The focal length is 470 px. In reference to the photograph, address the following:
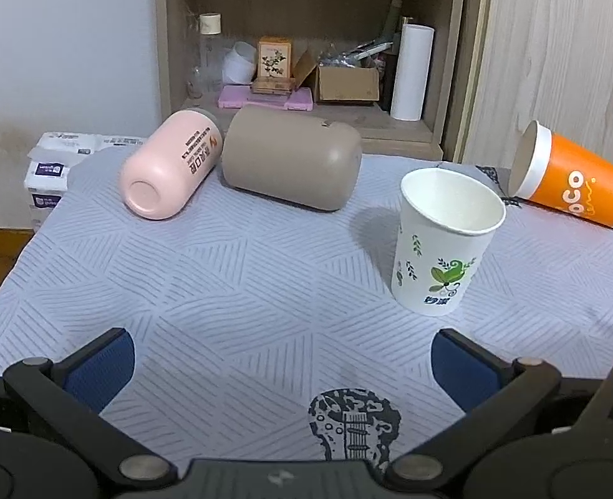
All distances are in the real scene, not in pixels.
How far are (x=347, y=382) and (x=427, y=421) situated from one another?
51 millimetres

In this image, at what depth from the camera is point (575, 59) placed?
63.4 cm

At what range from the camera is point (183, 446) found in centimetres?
21.4

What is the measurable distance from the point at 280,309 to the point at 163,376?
0.090 metres

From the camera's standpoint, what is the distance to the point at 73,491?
51mm

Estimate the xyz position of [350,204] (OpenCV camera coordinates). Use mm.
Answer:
(39, -40, 414)

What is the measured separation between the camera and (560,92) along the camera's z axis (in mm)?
671

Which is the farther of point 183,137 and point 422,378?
point 183,137

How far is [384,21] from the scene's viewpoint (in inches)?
35.92

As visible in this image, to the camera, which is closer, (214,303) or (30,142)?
(214,303)

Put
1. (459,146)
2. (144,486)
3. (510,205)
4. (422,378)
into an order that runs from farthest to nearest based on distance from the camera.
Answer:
1. (459,146)
2. (510,205)
3. (422,378)
4. (144,486)

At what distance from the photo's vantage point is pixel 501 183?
47.7 centimetres

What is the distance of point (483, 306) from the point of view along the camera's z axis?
31.9cm

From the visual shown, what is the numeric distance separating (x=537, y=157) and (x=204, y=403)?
35.8 cm

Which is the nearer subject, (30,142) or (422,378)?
(422,378)

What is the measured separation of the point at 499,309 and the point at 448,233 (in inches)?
3.83

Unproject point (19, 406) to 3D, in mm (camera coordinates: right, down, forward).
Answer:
(-57, 33, 76)

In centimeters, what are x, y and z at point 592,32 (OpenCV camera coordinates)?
(48.3, -34.9, 60.3)

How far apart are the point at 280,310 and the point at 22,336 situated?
17.1 cm

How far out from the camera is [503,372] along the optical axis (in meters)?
0.103

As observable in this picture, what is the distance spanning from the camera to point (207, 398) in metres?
0.240

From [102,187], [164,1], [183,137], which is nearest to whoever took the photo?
[183,137]

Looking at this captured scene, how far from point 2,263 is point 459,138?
4.629ft
